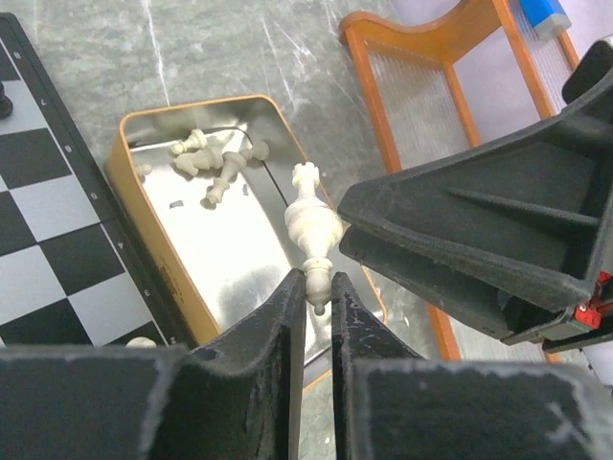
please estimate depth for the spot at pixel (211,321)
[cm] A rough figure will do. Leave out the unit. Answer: 23
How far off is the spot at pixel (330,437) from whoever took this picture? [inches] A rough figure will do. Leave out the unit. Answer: 12
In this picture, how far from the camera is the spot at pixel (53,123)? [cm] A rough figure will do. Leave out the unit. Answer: 25
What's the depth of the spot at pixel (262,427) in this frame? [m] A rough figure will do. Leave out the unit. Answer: 0.07
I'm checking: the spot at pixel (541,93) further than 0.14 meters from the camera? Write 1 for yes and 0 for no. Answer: 1
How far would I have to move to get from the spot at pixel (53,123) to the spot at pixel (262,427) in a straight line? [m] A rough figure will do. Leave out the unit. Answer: 0.26
